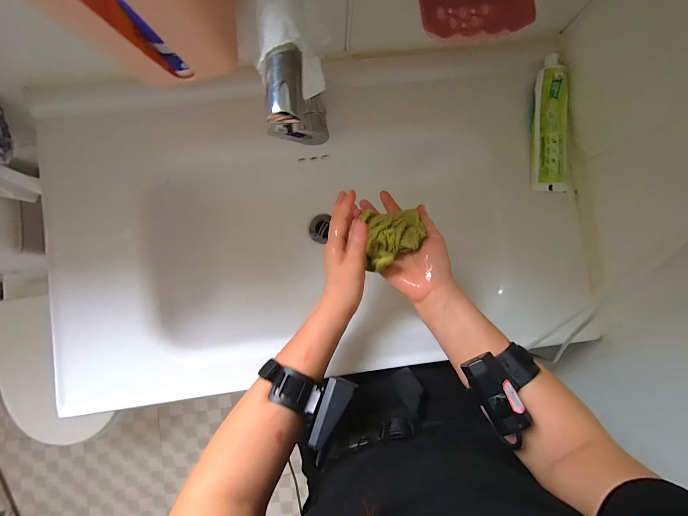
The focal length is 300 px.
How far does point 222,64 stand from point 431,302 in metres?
0.36

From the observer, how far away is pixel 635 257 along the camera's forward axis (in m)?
0.38

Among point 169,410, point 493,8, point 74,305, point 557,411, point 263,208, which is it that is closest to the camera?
point 557,411

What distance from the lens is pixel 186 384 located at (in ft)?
1.54

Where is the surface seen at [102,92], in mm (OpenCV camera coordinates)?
(-378, -259, 463)

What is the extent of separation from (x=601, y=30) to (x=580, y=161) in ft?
0.55

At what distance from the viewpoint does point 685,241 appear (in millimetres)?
315

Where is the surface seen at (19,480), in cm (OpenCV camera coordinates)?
(-119.4, 82.1, 109.0)

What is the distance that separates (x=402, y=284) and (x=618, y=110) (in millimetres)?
361

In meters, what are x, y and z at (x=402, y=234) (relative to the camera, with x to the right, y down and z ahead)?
(0.072, -0.030, 0.367)

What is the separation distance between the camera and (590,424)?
0.28 m

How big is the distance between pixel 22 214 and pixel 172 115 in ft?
1.28

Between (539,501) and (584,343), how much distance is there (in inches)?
14.74

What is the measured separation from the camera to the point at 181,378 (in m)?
0.46

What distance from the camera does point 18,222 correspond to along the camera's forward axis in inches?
23.13

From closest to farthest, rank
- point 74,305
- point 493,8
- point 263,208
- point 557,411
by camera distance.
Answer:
point 557,411, point 493,8, point 74,305, point 263,208

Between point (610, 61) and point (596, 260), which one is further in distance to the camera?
point (596, 260)

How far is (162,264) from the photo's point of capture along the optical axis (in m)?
0.46

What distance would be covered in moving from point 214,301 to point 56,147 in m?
0.33

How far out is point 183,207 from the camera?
0.50 m

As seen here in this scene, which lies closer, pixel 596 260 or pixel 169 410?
pixel 596 260

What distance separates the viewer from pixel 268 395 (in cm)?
29.8

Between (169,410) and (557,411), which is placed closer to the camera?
(557,411)
